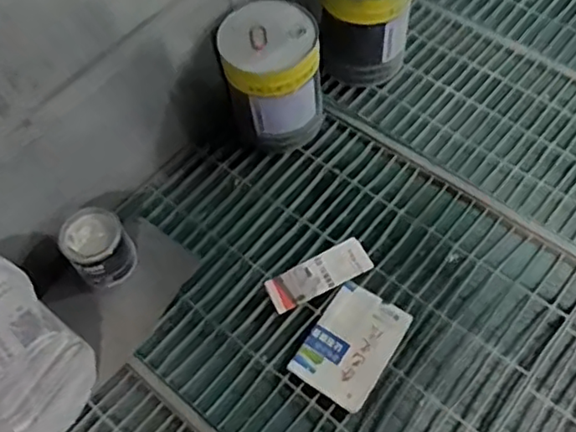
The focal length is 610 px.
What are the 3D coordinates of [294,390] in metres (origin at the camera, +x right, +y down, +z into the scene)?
(0.015, 0.420, 1.457)

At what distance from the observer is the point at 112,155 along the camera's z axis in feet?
5.205

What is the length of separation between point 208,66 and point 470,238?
85.4cm

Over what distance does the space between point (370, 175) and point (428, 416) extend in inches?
26.91

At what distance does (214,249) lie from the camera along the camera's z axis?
5.570 ft

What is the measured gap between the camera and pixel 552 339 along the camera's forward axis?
147.8 centimetres

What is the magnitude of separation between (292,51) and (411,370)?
2.835ft

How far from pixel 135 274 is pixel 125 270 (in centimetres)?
5.6

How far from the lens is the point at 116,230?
152.2 cm

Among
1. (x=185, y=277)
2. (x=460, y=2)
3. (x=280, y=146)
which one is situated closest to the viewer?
(x=185, y=277)

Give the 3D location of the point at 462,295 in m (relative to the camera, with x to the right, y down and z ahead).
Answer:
(0.455, 0.206, 1.581)

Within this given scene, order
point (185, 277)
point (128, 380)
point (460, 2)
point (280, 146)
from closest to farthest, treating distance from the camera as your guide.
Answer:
point (128, 380), point (185, 277), point (280, 146), point (460, 2)

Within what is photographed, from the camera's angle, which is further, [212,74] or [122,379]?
[212,74]

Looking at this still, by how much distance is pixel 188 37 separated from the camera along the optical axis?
1.617 meters

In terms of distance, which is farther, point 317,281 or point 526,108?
point 526,108

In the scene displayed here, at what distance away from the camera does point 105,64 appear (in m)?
1.385

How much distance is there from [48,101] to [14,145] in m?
0.123

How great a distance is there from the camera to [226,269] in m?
1.667

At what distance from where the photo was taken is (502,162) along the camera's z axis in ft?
5.641

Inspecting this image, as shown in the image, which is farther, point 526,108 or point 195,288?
point 526,108

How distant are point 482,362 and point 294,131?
82.5 cm

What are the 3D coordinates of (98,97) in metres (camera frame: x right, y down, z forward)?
(-0.446, -0.278, 1.424)

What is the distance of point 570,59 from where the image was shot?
1886mm
